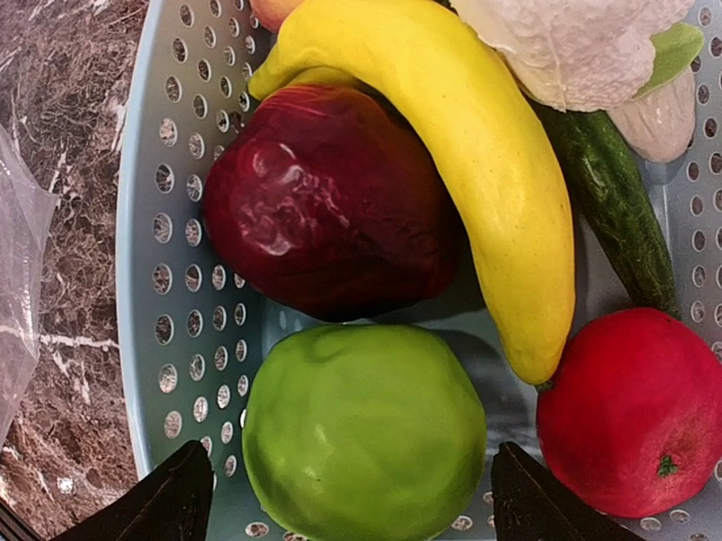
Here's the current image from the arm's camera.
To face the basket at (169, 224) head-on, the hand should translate 5.4 centimeters left and 5.4 centimeters up.
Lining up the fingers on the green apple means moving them 0.3 centimeters right and 1.4 centimeters up.
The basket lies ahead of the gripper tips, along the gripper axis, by 3.9 centimeters.
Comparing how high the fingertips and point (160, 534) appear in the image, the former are higher.
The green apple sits 8.9 centimeters from the camera.
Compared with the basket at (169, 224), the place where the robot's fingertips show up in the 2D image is lower.
